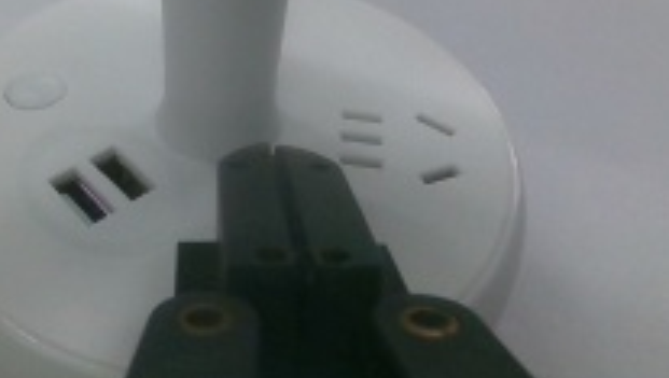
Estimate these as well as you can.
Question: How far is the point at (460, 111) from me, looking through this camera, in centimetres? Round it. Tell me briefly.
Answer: From the lens, the point at (460, 111) is about 15 centimetres away.

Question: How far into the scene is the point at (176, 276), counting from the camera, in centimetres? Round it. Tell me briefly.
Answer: Seen from the camera, the point at (176, 276) lies at a depth of 10 centimetres.

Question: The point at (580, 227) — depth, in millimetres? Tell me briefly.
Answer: The depth of the point at (580, 227) is 171 millimetres.

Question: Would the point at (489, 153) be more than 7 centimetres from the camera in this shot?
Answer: yes

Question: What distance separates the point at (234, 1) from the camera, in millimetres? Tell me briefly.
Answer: The estimated depth of the point at (234, 1) from the camera is 105 millimetres.

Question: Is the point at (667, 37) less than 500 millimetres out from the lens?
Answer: yes

